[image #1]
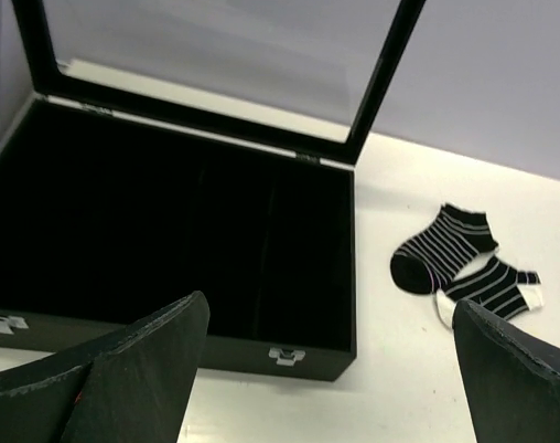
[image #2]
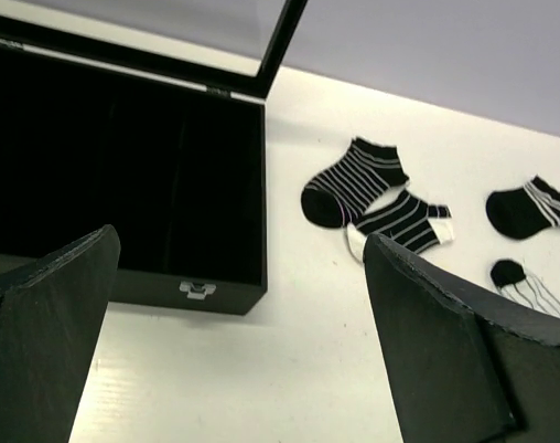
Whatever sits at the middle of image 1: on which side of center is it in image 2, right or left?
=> Left.
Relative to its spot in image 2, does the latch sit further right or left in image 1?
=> Right.
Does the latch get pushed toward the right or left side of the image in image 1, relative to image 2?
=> Right.
